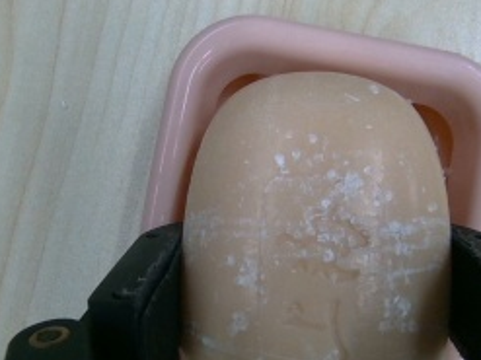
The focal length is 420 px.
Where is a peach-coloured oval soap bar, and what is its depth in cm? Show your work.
Location: (316, 232)
Edges: (185, 265), (446, 265)
Span in pixels = 446 − 185 = 261 px
True span ≈ 5.1 cm
Distance = focal length × true span ÷ span in pixels = 420 × 5.1 ÷ 261 = 8.2 cm
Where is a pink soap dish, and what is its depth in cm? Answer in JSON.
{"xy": [250, 47], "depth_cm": 10.6}
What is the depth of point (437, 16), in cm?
13.2
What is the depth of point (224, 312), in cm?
7.6
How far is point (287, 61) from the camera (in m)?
0.11
